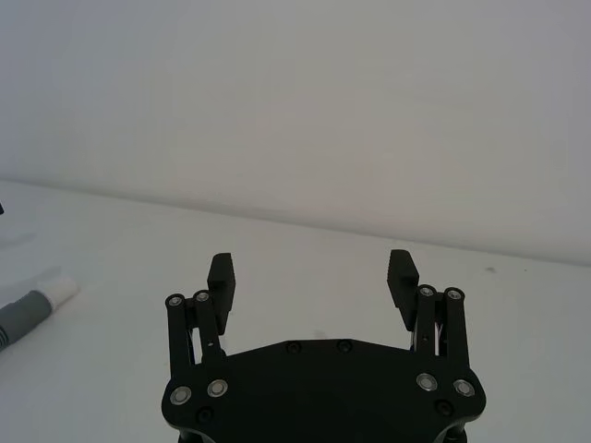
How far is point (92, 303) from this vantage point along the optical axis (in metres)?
0.329

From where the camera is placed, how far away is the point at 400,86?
0.344 metres

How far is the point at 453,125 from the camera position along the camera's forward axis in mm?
349

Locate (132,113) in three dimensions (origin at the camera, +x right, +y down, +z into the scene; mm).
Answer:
(-206, -135, 451)

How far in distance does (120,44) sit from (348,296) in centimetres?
37.3

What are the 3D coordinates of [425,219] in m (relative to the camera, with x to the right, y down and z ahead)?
(0.144, -0.002, 0.408)

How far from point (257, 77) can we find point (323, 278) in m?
0.219

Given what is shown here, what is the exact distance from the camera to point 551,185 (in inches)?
13.87

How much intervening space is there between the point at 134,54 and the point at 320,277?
326 mm

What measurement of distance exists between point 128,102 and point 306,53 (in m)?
0.235

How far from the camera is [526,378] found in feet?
0.898

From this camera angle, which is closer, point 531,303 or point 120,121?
point 531,303

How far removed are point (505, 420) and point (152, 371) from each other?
0.839ft

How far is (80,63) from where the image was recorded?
43.1cm

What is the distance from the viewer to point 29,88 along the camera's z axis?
46.8 centimetres

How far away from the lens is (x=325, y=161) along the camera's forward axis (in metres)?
0.406

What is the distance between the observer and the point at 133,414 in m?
0.250

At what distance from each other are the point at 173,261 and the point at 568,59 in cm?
40.8

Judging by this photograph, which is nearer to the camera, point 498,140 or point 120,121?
point 498,140

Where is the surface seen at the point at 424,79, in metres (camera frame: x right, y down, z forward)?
(0.118, -0.132, 0.335)
